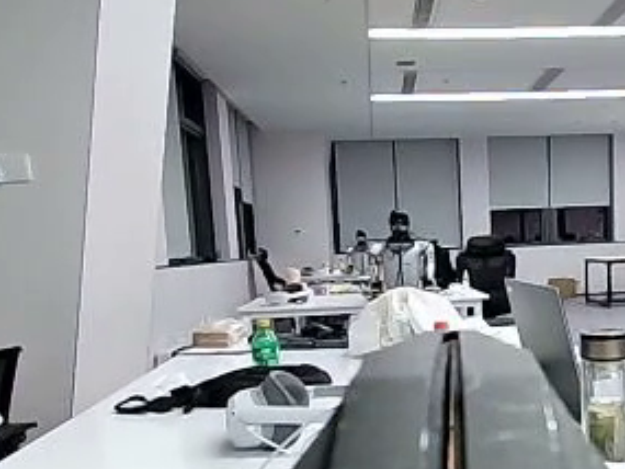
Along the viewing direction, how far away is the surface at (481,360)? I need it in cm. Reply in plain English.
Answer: Somewhere near 8.1 cm.
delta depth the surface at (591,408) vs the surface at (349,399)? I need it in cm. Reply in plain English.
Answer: Just about 70.4 cm.
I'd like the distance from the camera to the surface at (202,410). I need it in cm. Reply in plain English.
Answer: The camera is 132.9 cm from the surface at (202,410).
